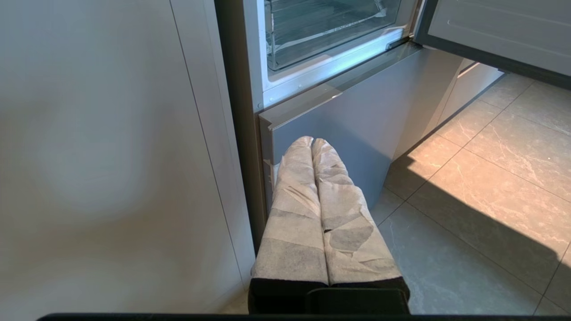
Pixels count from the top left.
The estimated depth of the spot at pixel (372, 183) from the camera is 120cm.
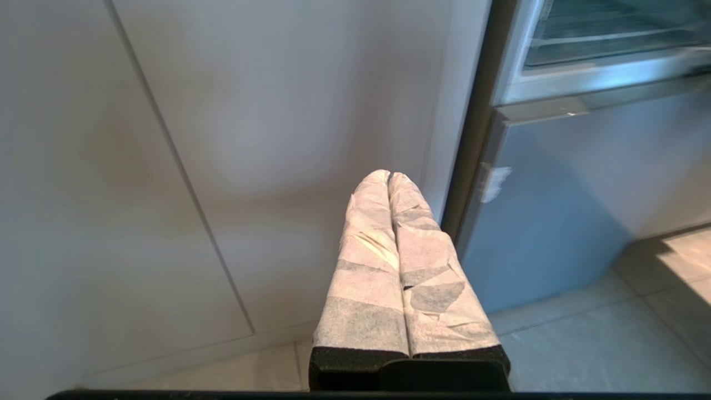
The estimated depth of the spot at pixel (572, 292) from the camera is 133cm.
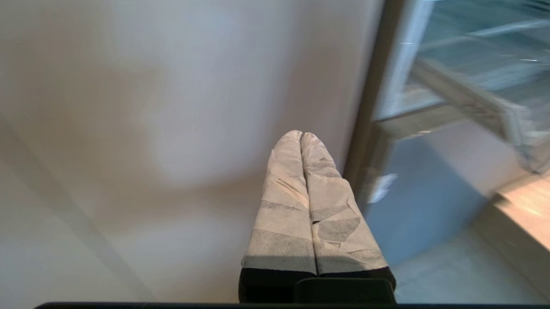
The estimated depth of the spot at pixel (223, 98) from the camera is 54cm.
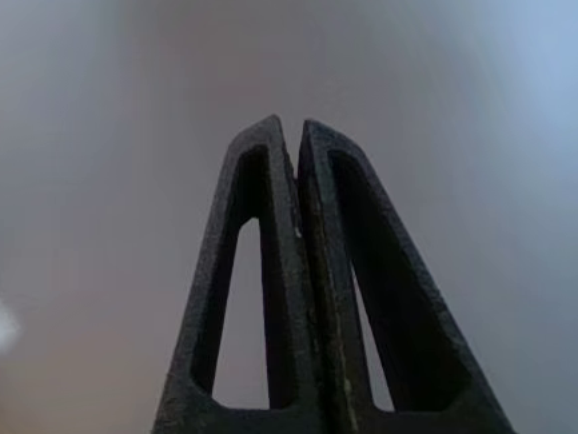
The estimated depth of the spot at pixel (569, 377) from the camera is 38cm.
